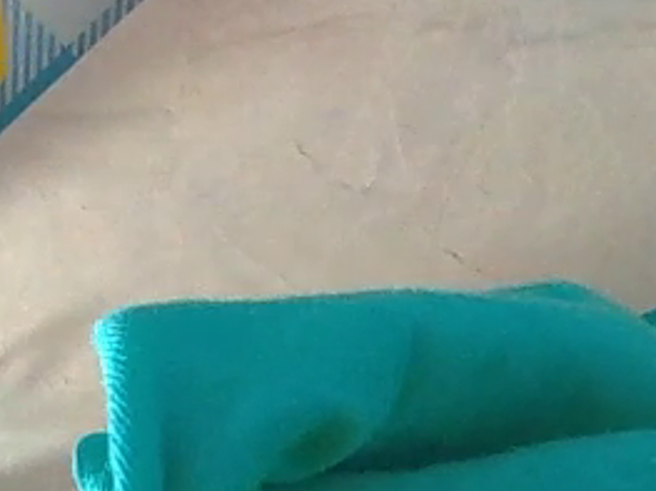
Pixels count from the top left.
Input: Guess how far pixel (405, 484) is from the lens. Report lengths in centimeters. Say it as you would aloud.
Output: twelve centimetres
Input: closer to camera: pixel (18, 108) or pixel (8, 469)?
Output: pixel (8, 469)
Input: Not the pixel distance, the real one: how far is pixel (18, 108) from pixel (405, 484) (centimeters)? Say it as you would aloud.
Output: sixty-three centimetres
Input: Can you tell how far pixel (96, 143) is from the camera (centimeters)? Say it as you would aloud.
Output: fifty-seven centimetres
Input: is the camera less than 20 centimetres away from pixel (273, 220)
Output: no
